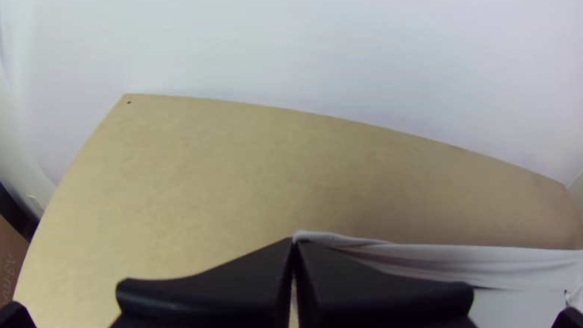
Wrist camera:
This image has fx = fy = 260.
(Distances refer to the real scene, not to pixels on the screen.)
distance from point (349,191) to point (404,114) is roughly 202 mm
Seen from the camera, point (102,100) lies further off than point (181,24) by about 68 mm.
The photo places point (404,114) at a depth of 399 mm.
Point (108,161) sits 254 mm from the camera.
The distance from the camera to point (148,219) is 218 mm.
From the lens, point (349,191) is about 290 mm away.
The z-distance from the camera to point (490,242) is 269 mm.
